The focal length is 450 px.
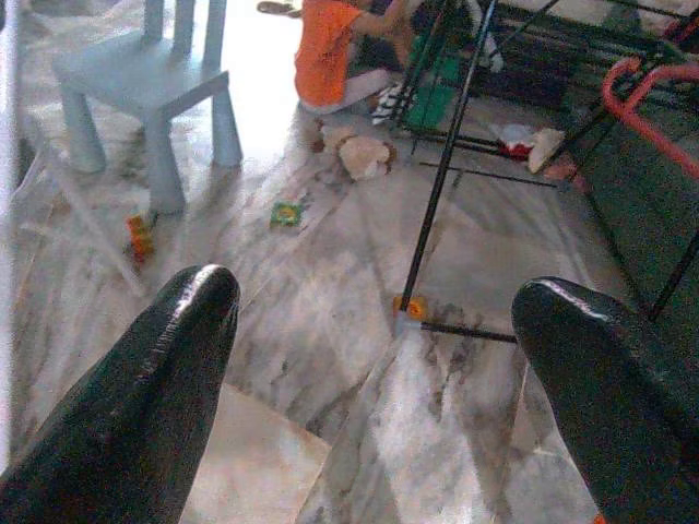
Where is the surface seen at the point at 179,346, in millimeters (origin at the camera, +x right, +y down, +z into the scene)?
(-27, 13, 69)

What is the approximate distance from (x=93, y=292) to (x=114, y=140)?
0.498m

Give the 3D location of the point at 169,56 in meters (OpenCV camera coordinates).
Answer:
(-0.418, -0.467, 1.007)

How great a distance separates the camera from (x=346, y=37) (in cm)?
124.0

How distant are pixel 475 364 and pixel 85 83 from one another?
0.982 m

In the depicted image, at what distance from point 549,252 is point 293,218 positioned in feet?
2.294

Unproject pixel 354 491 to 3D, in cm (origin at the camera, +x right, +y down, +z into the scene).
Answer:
(0.0, 37.8, 73.2)

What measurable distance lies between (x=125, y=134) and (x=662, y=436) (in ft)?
4.444

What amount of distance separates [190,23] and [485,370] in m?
1.010

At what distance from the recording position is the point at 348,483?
0.739 meters

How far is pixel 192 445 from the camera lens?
0.079m

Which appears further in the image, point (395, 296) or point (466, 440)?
point (395, 296)

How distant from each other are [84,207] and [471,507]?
0.765 metres

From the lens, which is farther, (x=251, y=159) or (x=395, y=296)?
(x=251, y=159)

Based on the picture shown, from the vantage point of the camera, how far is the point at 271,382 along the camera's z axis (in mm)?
826

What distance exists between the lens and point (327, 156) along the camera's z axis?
4.282ft

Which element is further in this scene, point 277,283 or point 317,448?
point 277,283

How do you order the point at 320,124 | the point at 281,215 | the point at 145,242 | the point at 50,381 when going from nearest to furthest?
the point at 50,381
the point at 145,242
the point at 281,215
the point at 320,124

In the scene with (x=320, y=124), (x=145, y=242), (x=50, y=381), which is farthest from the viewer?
(x=320, y=124)

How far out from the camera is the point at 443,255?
1.121 m

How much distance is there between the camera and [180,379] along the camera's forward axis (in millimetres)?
69

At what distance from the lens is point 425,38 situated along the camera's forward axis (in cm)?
111.2

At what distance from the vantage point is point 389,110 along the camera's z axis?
1.340m
